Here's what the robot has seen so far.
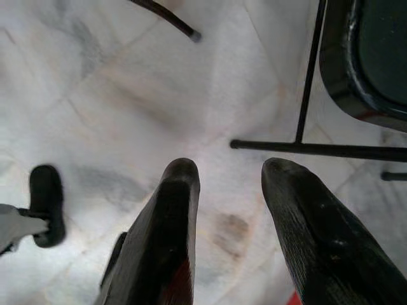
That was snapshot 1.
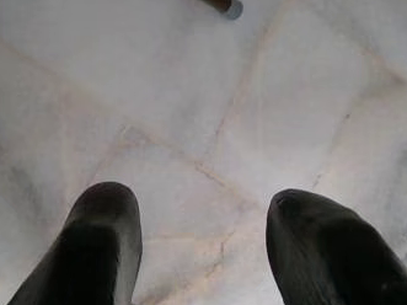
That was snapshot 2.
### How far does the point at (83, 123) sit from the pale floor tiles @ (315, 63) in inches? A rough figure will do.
12

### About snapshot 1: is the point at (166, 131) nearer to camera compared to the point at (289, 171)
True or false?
false

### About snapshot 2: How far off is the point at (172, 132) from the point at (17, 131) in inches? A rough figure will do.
8

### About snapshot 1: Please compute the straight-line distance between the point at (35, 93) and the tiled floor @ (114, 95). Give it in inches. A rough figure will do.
7

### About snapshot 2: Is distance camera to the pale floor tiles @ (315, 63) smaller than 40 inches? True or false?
true

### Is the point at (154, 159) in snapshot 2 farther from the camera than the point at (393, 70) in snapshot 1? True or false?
true

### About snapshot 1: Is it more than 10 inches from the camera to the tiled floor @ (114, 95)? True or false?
true

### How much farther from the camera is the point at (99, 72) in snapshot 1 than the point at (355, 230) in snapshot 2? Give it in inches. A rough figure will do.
22

